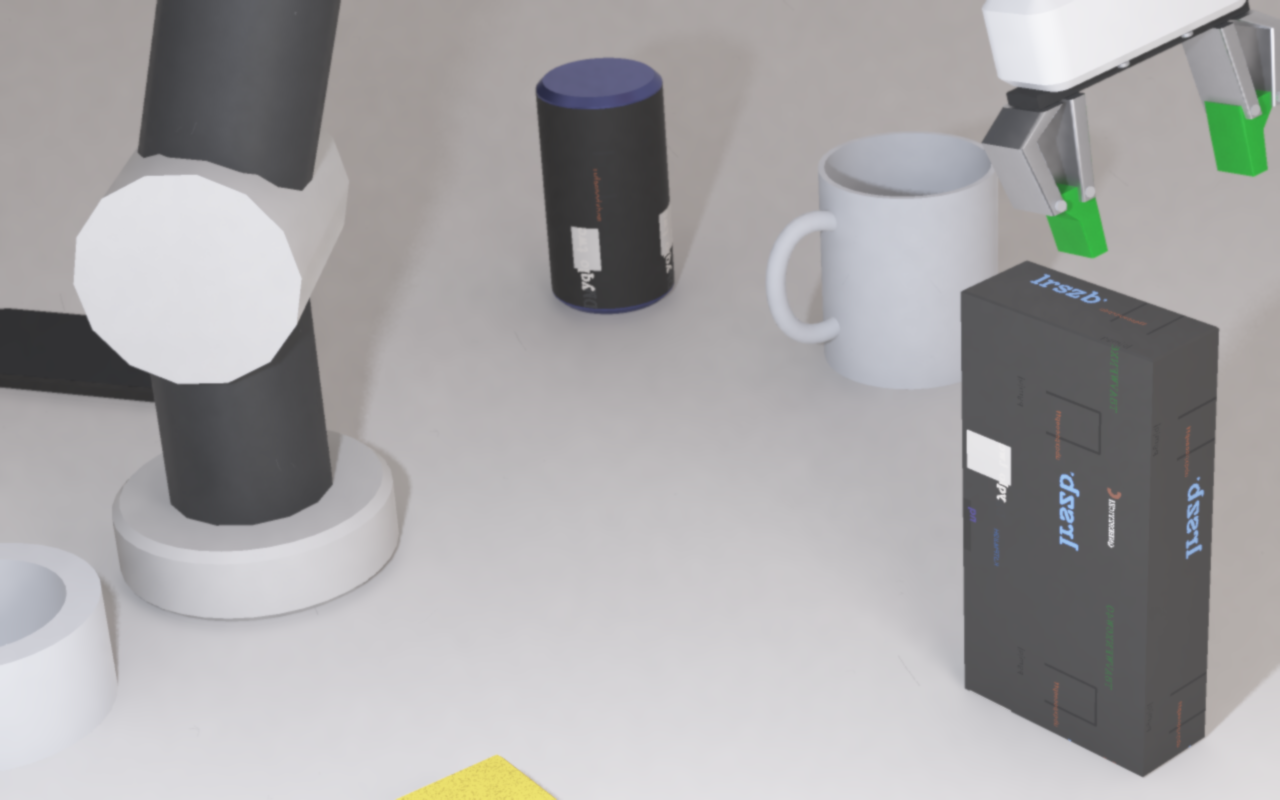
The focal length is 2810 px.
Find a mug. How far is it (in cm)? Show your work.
Pixel: (894, 255)
Endpoints: (845, 376), (928, 132)
Apparent size = sqrt((928 - 845)**2 + (376 - 132)**2) = 258 px
Physical size ~ 13.1 cm
Distance = focal length * physical size / apparent size = 2810 * 13.1 / 258 = 142.7 cm
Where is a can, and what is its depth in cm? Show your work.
Pixel: (606, 184)
Endpoints: (596, 58), (617, 313)
Apparent size = sqrt((617 - 596)**2 + (313 - 58)**2) = 256 px
Physical size ~ 13.4 cm
Distance = focal length * physical size / apparent size = 2810 * 13.4 / 256 = 147.1 cm
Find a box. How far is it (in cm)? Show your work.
Pixel: (1088, 511)
Endpoints: (1074, 743), (1090, 282)
Apparent size = sqrt((1090 - 1074)**2 + (743 - 282)**2) = 461 px
Physical size ~ 18.4 cm
Distance = focal length * physical size / apparent size = 2810 * 18.4 / 461 = 112.2 cm
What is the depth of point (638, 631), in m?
1.194
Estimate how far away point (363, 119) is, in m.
1.762
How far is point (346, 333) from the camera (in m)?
1.480
